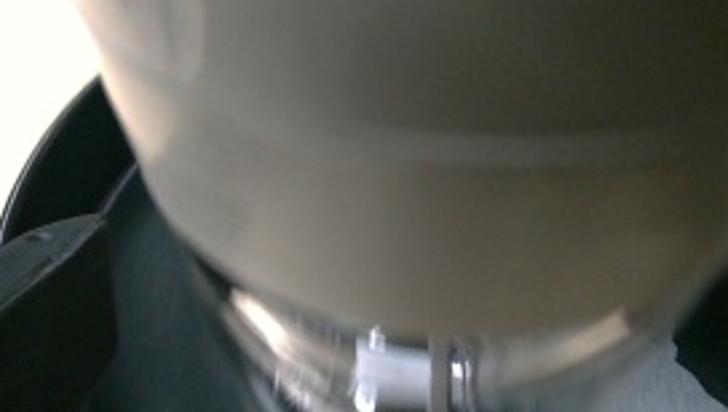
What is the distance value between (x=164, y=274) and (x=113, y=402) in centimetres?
4.2

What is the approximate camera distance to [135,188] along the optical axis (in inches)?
7.92

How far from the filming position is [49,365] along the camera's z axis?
0.231ft

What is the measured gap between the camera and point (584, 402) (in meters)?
0.160

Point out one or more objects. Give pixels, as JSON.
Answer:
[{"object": "cup", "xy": [469, 116]}]

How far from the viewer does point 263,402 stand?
0.156 metres

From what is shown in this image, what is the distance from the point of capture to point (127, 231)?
0.191 metres

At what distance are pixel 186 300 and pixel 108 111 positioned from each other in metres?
0.071

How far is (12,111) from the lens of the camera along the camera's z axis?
0.793 ft

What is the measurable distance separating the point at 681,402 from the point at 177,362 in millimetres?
137

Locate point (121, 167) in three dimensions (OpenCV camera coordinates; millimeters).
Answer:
(-86, -14, 201)

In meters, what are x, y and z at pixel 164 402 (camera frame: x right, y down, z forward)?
(-0.054, 0.054, 0.157)

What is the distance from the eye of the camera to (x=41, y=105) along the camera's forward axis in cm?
24.3

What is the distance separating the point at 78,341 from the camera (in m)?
0.077
